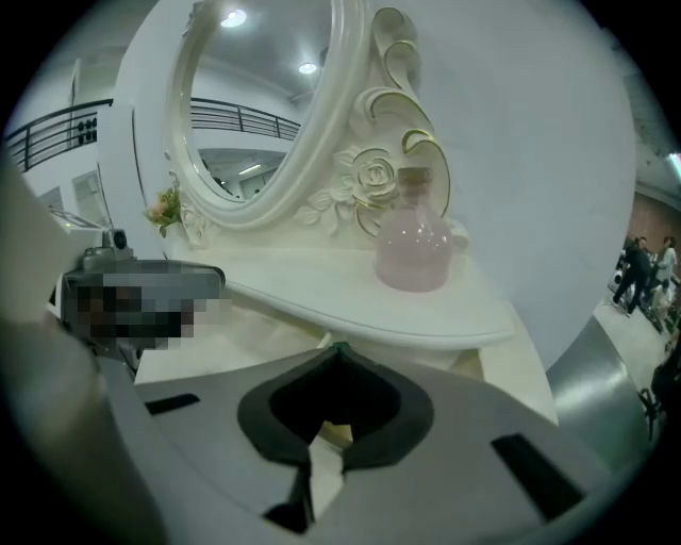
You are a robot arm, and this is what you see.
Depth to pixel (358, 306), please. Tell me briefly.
5.3 inches, roughly.
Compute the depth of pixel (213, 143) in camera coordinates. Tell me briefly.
About 100.0 inches.
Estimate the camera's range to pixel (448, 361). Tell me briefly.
4.3 inches.
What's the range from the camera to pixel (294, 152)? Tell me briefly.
6.9 inches from the camera.
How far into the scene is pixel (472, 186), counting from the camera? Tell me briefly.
6.0 inches, roughly.
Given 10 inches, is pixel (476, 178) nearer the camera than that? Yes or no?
yes
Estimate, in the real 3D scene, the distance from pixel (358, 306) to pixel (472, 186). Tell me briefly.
Close to 8.1 inches.
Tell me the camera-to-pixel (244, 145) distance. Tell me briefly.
The camera is 123.5 inches from pixel (244, 145).
